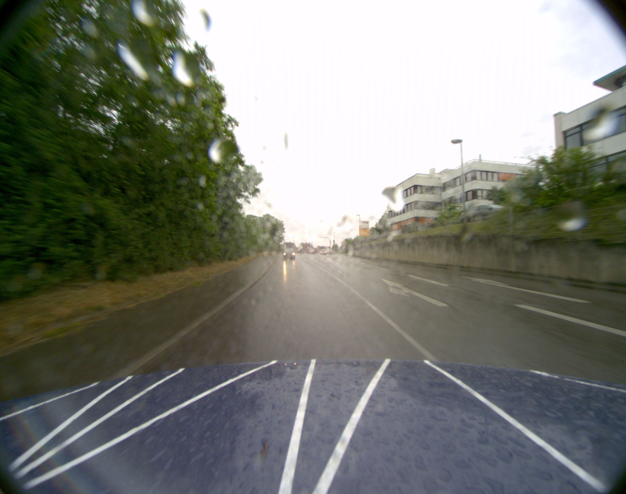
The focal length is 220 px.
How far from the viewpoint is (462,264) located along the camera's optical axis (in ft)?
43.6

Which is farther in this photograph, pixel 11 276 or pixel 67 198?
pixel 67 198

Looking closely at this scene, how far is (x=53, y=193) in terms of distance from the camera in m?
4.56

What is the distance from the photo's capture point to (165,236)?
839 cm

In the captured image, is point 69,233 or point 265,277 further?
point 265,277

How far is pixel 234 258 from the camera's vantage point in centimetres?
1760

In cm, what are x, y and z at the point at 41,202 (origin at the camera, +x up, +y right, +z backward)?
(91, -531, -428)

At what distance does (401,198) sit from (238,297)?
157ft

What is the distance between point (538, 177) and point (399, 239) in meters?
12.4

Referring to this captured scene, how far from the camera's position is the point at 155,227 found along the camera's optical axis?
25.6ft

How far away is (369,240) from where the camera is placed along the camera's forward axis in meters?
34.1

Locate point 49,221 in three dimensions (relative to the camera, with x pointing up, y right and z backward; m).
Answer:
(0.56, -5.35, -4.44)

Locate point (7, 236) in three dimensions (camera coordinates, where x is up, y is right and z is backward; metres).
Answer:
(0.22, -5.41, -3.88)

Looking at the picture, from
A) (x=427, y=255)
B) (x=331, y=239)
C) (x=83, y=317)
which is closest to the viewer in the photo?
(x=83, y=317)

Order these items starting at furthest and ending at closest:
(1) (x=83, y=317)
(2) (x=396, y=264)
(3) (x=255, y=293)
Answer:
(2) (x=396, y=264)
(3) (x=255, y=293)
(1) (x=83, y=317)

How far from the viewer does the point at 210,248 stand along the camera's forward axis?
40.1 feet

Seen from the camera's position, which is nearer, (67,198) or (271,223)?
(67,198)

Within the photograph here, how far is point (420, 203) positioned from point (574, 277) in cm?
4510

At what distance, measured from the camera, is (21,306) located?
415cm

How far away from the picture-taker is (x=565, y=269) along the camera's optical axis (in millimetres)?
7885

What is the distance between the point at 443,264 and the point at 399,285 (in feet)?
26.7

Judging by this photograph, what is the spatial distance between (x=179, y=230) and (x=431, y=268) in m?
15.1

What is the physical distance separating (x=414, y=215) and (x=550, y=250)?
37603 millimetres
